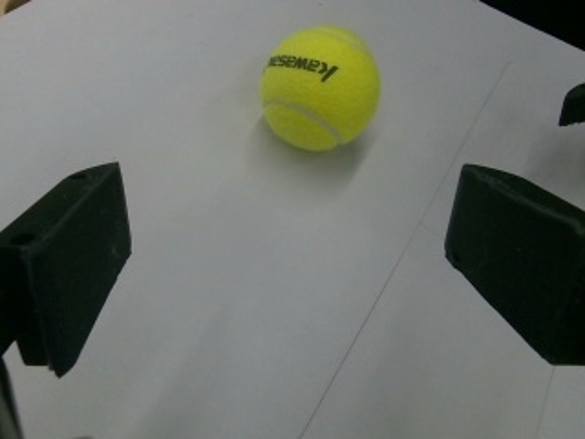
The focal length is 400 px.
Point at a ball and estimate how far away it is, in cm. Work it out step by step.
Position in the image: (320, 86)
Edge pixels: (319, 26), (319, 150)
Size in the image = 150 - 26 = 124 px
True size ~ 6.4 cm
Distance from the camera = focal length * true size / size in the image = 400 * 6.4 / 124 = 20.6 cm
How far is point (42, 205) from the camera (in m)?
0.078
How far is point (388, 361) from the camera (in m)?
0.191
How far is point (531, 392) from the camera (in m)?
0.194
